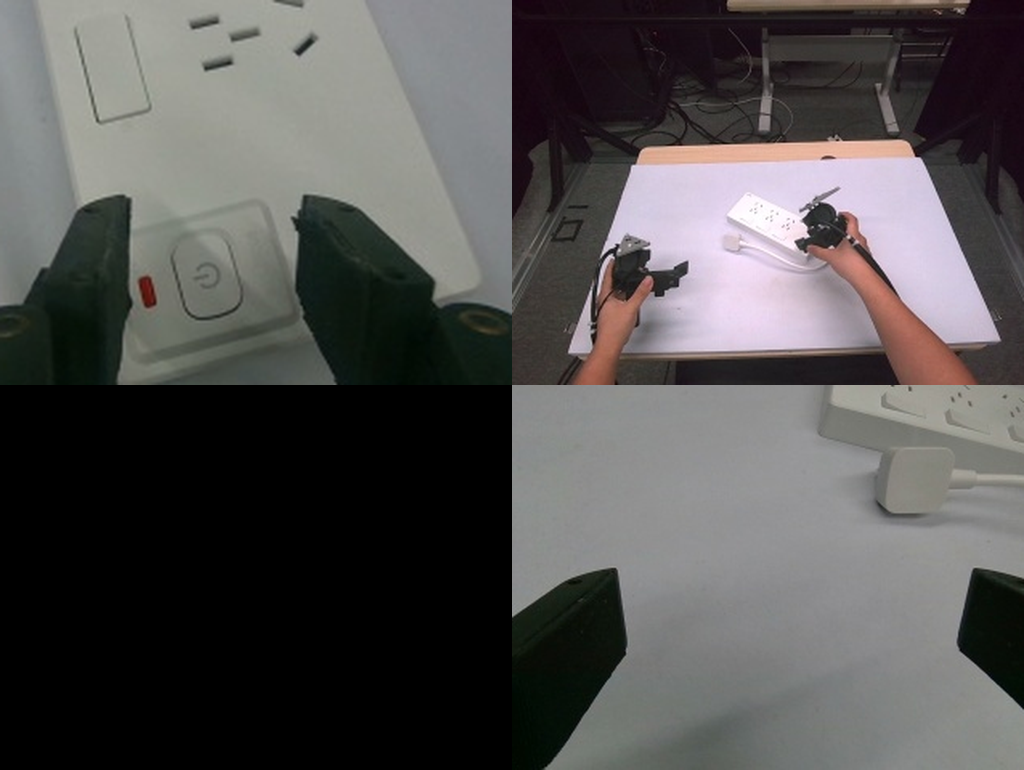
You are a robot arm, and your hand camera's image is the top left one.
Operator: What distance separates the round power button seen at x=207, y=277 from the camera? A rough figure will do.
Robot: Approximately 0.11 meters
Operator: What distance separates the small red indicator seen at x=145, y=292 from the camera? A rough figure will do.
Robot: Approximately 0.11 meters
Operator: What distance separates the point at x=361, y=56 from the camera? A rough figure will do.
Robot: Approximately 0.14 meters
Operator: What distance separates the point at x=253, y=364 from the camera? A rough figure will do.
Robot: Approximately 0.13 meters
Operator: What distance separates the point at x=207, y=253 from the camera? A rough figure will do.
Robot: Approximately 0.12 meters
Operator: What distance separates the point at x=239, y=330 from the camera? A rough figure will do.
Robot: Approximately 0.11 meters
